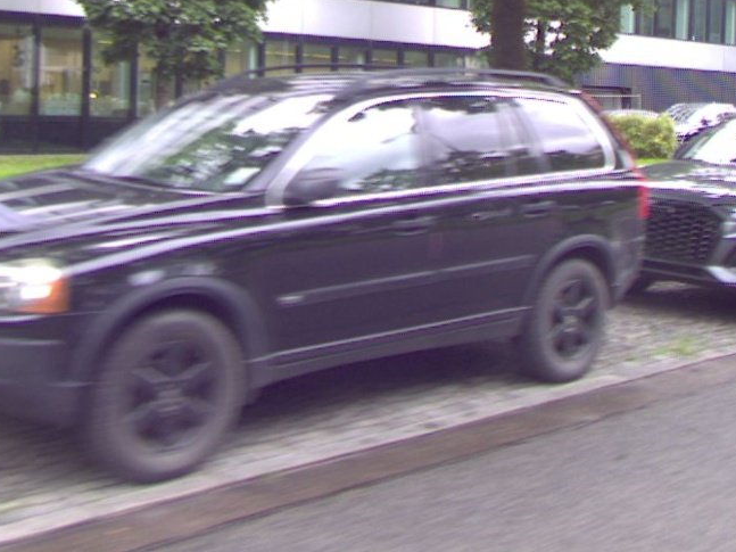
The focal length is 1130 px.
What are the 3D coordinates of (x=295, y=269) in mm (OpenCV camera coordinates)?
(-339, -34, 5190)

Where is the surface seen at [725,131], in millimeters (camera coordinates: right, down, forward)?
(3292, -1307, 10658)

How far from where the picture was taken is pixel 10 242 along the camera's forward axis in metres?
4.53

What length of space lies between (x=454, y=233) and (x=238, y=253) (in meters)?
1.44

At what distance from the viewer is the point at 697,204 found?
29.1 ft

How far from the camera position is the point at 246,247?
4.98 meters

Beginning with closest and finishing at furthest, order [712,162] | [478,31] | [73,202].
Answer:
[73,202] < [712,162] < [478,31]

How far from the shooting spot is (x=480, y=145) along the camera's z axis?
6.95m

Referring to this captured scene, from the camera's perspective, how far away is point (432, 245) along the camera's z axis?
582cm

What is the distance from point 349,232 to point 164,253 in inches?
40.0

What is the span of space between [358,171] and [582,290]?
168 centimetres

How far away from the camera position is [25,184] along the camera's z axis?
16.9 feet

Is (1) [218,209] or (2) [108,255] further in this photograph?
(1) [218,209]

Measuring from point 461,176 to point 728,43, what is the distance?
161 feet

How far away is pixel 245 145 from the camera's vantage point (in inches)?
234

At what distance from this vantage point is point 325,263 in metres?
5.31

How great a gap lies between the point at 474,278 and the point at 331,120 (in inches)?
48.5

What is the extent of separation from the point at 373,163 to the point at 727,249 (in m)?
3.69

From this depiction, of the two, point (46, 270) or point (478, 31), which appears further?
point (478, 31)

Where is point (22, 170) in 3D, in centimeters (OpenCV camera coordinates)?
(-179, -52, 570)

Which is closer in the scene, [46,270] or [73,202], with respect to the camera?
[46,270]

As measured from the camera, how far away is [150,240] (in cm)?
469

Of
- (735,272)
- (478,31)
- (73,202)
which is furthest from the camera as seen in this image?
(478,31)
